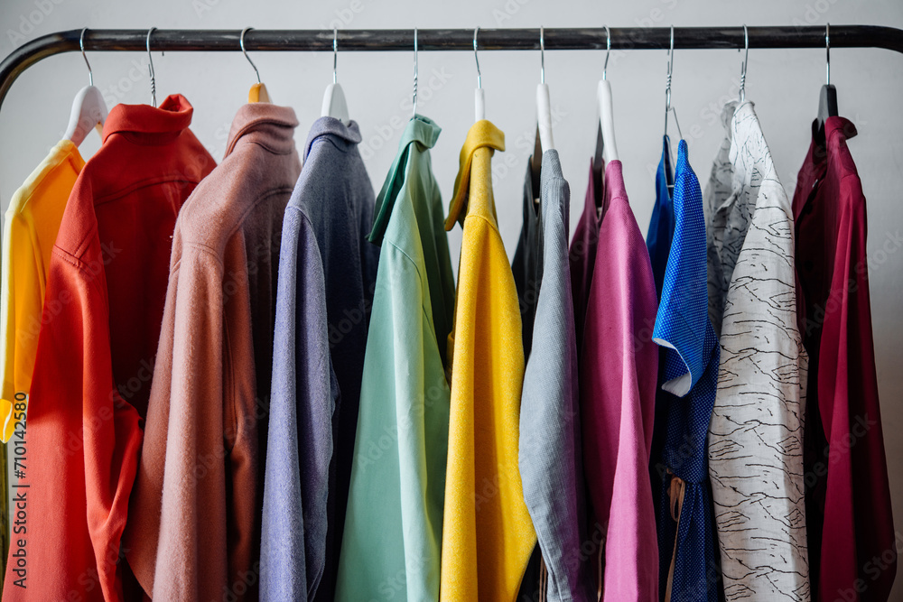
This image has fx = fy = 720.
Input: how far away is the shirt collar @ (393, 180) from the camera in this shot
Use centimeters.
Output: 90.3 centimeters.
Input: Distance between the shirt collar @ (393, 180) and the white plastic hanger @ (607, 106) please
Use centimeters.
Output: 29.4 centimeters.
